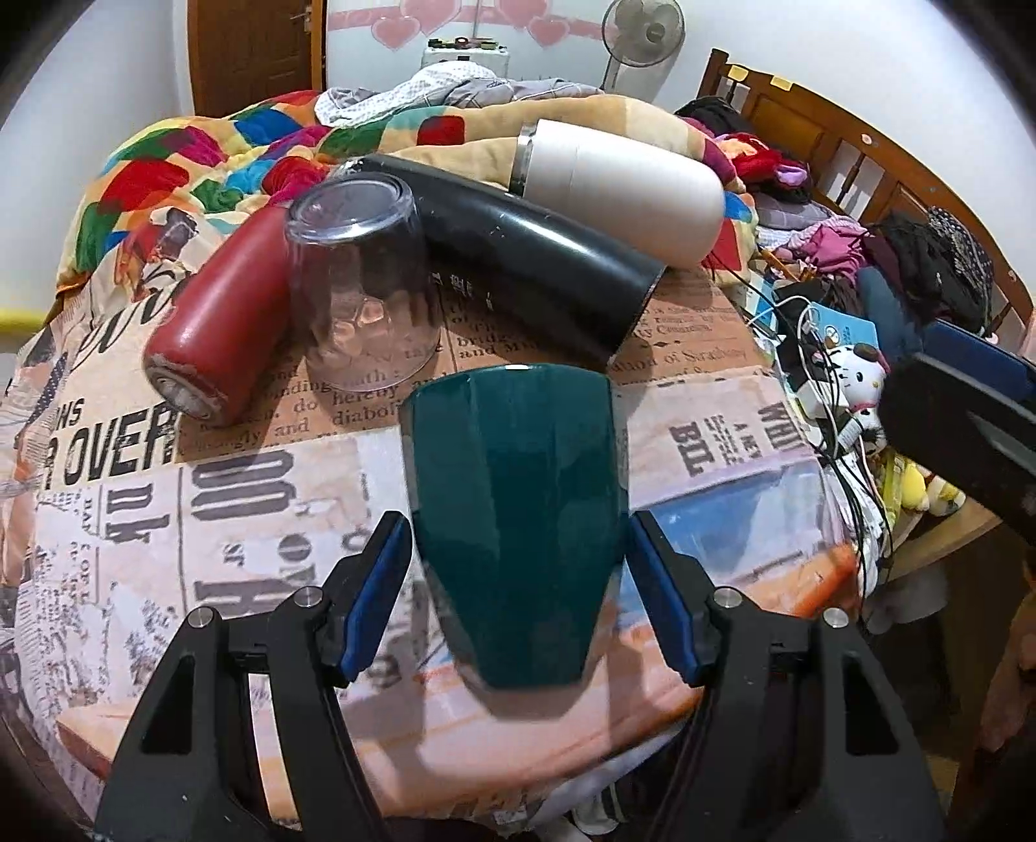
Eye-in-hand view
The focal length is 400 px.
If the red bottle at x=213, y=343 and the dark green cup were both pushed leftward across the camera's view, which of the dark green cup or the red bottle at x=213, y=343 would be in the lead?
The red bottle

To give the red bottle at x=213, y=343 more sideways clearance from the dark green cup, which way should the red bottle at x=213, y=343 be slid in the image, left or right?
Left

